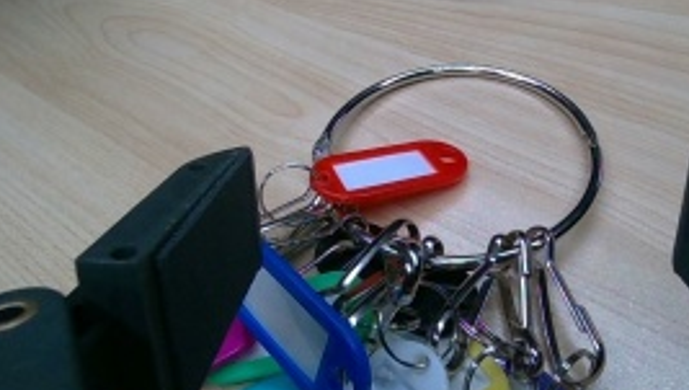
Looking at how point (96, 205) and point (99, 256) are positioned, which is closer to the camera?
point (99, 256)

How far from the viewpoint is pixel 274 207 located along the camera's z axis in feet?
0.560

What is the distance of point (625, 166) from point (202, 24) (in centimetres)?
18.0

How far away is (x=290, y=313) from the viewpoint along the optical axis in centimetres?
12.0

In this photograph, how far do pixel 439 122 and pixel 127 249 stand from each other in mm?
128

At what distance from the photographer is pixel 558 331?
0.418ft

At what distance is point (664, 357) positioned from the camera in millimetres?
121

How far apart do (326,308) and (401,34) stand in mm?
139

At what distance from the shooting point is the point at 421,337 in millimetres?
119

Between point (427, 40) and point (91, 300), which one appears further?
point (427, 40)

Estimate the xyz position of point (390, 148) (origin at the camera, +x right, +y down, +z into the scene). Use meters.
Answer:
(0.014, -0.014, 0.167)

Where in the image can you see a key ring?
[463,153]

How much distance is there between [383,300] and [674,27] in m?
0.159

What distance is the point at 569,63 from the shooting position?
19.0cm

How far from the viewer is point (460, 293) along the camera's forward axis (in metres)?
0.123

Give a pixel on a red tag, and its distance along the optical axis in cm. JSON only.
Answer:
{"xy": [390, 169], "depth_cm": 16.0}

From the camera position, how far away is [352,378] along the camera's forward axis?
0.350 feet

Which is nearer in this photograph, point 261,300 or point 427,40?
point 261,300

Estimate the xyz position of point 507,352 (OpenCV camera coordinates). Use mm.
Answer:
(36, 34, 120)

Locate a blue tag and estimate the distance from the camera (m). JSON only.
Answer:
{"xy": [308, 347], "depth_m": 0.117}
